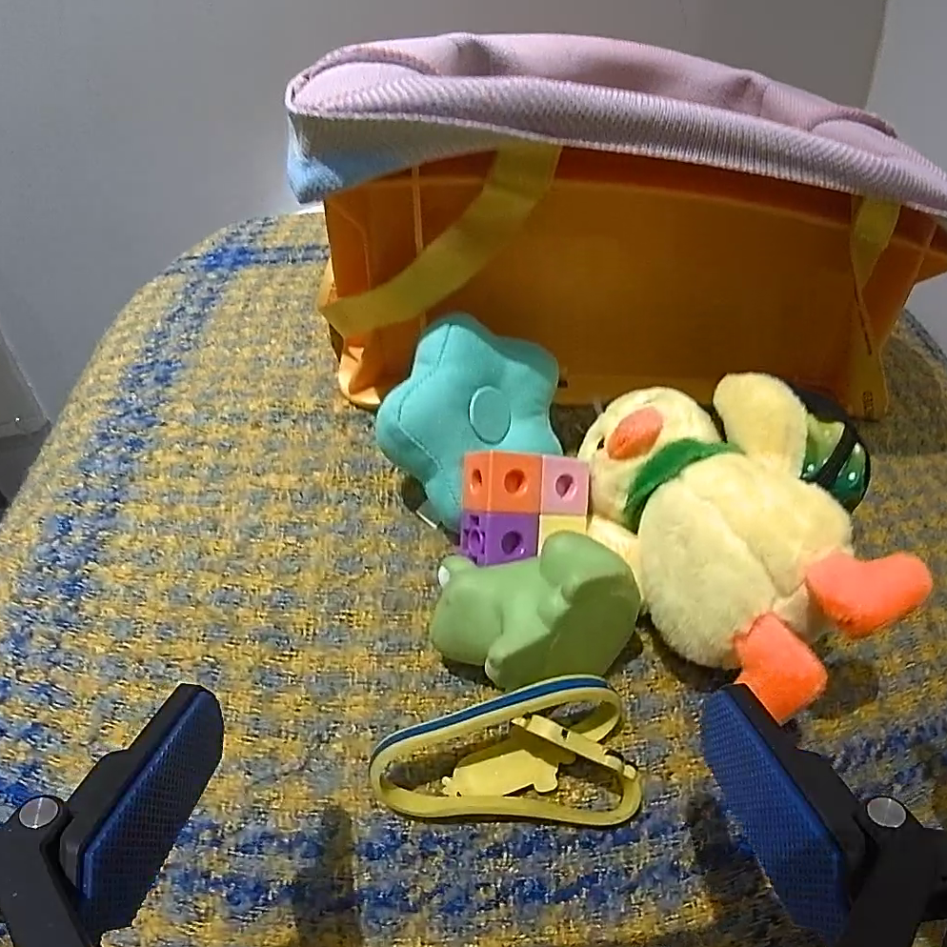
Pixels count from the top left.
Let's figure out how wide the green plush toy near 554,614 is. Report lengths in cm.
~3.4 centimeters
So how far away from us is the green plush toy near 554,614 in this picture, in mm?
~148 millimeters
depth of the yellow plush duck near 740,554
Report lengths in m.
~0.151 meters
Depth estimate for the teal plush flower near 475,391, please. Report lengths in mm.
~206 millimeters
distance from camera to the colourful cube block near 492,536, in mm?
~185 millimeters
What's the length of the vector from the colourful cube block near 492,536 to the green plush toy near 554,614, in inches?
~1.7 inches
